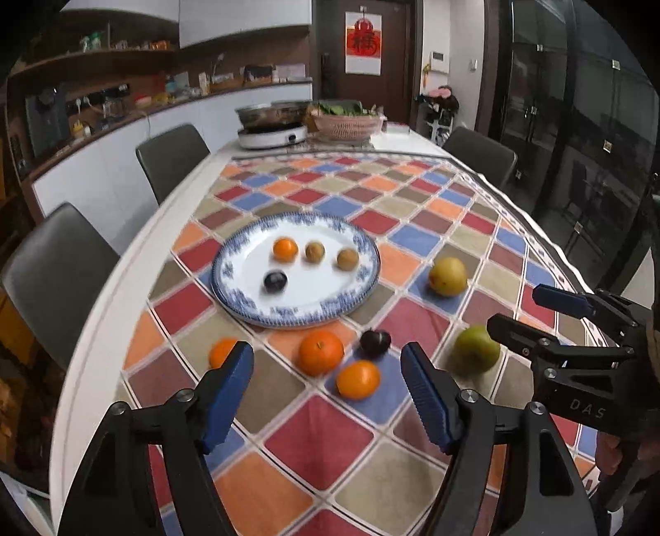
Prompt: Assess if the dark plum near (374,341) is at a larger distance from the camera than the counter near (124,297).
Response: Nope.

Prompt: Depth reading at the point at (269,147)?
Response: 761 millimetres.

Prompt: Say the depth of the point at (373,436).
Response: 182 millimetres.

